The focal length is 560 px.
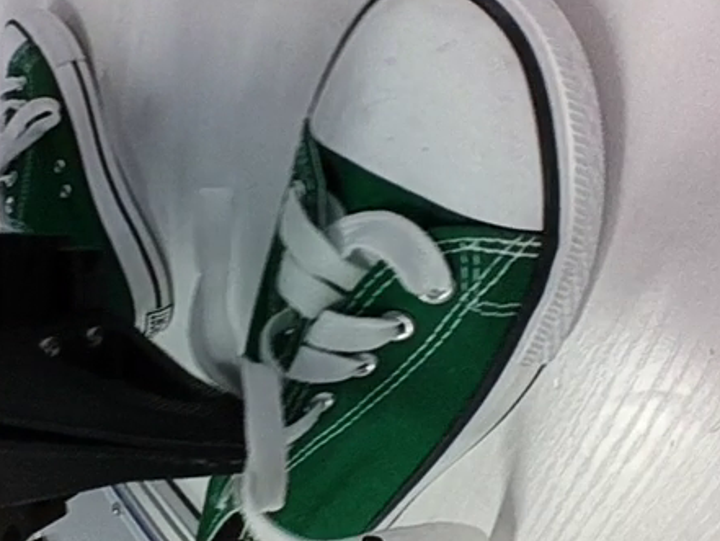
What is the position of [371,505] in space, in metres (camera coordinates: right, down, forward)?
(0.005, 0.078, 0.176)

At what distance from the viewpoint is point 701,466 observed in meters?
0.132

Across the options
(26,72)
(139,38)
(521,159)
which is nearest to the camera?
(521,159)

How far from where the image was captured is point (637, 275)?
0.138 meters

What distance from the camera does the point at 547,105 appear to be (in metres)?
0.112

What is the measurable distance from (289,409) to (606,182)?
10.8 centimetres

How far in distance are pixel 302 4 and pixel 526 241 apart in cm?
13.0

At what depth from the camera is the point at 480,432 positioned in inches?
6.27

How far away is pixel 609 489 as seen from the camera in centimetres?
15.1

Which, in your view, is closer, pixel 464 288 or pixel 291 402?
pixel 464 288

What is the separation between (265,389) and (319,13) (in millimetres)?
133

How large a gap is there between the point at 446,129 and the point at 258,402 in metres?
0.081

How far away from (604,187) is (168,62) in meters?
0.214

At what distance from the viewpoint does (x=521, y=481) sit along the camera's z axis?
0.172 meters

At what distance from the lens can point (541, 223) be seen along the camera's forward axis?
122mm

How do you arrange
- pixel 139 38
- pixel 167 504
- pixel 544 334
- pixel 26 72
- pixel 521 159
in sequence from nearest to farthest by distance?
pixel 521 159 < pixel 544 334 < pixel 139 38 < pixel 26 72 < pixel 167 504

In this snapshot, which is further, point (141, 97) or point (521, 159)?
point (141, 97)

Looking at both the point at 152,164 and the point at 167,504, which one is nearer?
the point at 152,164

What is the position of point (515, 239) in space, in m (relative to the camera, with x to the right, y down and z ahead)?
(0.035, -0.007, 0.122)

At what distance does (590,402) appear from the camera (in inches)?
6.01

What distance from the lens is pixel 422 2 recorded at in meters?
0.117

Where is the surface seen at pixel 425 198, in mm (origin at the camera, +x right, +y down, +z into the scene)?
(15, -16, 128)
